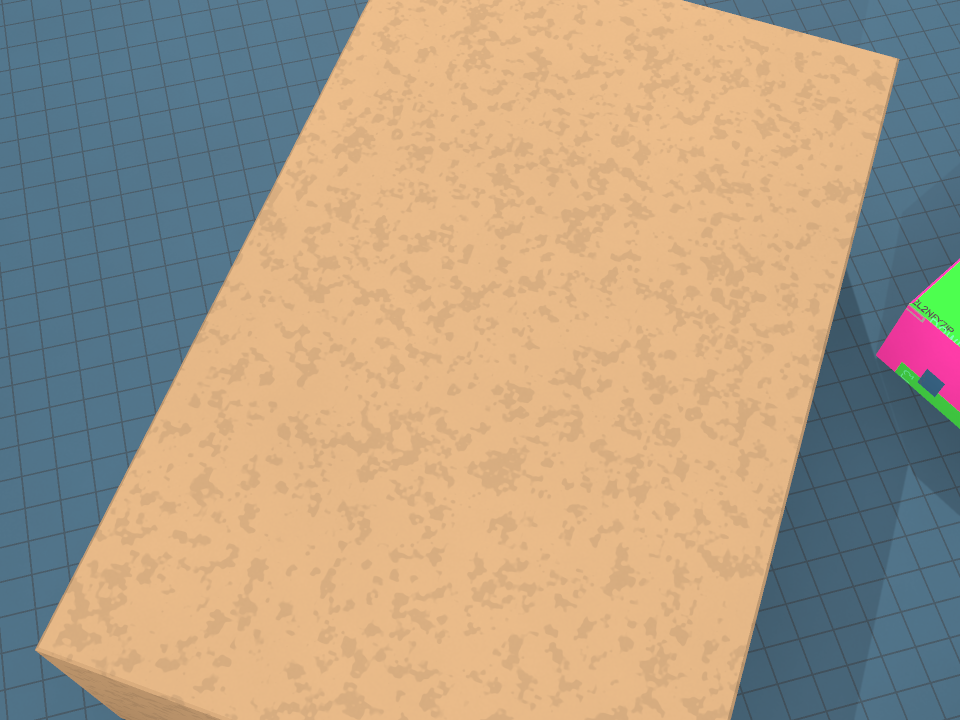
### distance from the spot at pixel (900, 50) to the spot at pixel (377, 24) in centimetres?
22.1

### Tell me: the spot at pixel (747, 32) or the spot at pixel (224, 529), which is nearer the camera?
spot at pixel (224, 529)

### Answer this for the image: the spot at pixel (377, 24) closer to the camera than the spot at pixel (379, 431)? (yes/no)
no

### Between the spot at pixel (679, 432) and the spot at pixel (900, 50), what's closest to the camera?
spot at pixel (679, 432)

